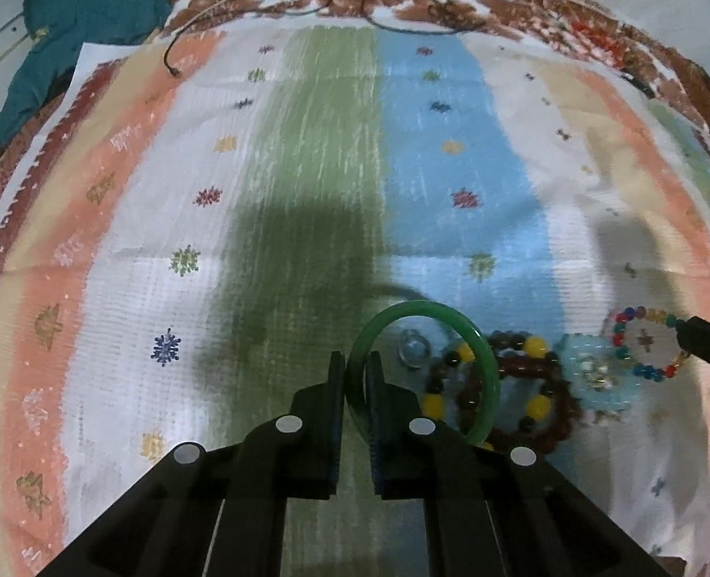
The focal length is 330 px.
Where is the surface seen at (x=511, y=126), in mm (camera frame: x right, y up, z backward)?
(154, 158, -266)

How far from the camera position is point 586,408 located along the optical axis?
0.156 meters

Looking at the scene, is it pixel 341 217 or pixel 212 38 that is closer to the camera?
pixel 341 217

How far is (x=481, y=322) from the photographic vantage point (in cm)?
18.5

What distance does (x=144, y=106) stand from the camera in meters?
0.282

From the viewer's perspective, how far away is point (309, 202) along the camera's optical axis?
0.220m

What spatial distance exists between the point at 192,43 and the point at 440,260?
19.16 inches

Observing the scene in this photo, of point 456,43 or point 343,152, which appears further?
point 456,43

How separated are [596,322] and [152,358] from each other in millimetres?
291

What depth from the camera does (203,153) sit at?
0.241 m

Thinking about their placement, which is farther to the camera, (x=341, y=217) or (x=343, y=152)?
(x=343, y=152)

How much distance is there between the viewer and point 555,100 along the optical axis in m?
0.300

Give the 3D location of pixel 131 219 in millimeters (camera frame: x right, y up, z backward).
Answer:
(-177, 54, -211)

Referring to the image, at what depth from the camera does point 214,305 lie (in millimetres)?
183

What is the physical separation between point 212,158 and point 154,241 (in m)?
0.086

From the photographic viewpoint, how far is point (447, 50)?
33.1cm

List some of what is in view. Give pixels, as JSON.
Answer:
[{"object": "crumpled teal garment", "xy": [88, 13]}, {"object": "small clear ring", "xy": [414, 349]}, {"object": "pale blue beaded bracelet", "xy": [596, 375]}, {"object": "green glass bangle", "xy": [476, 338]}]

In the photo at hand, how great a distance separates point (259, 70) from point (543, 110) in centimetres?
32.6
